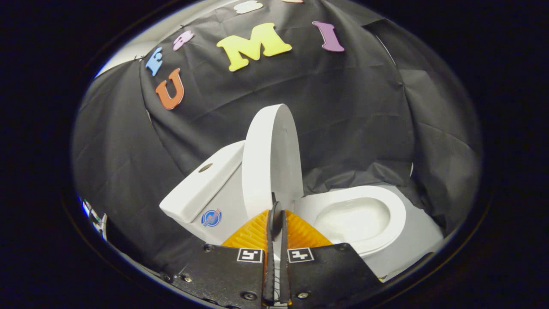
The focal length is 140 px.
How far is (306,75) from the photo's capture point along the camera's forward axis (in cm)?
68.3

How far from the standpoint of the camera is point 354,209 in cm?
45.1

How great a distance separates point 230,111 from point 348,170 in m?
1.063

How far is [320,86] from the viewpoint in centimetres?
71.9

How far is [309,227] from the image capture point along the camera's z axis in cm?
10.1

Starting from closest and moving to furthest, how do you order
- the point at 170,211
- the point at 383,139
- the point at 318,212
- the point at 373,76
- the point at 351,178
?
the point at 170,211, the point at 318,212, the point at 373,76, the point at 383,139, the point at 351,178

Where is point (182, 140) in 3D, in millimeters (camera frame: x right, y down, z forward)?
(-771, -152, 908)

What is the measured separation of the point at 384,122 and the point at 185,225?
4.017ft

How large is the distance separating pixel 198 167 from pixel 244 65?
725mm

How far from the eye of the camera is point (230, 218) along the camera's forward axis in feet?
0.973

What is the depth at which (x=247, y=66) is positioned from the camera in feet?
2.142

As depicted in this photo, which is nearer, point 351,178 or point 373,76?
point 373,76

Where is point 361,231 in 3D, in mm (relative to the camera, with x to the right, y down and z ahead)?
(313, 323, 374)

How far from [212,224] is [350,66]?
3.543 ft

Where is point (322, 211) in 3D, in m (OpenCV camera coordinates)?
(0.164, 0.234, 0.456)

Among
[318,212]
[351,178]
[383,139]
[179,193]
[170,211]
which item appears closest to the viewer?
[170,211]

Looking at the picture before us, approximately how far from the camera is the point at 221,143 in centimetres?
96.8

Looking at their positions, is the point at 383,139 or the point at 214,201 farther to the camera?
the point at 383,139

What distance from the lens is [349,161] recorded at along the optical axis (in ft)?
3.364

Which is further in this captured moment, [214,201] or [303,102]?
[303,102]

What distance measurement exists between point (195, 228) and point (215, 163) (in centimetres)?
21.6

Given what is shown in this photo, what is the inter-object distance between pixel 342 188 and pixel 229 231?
108.0 cm

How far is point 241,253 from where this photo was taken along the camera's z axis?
0.202 feet
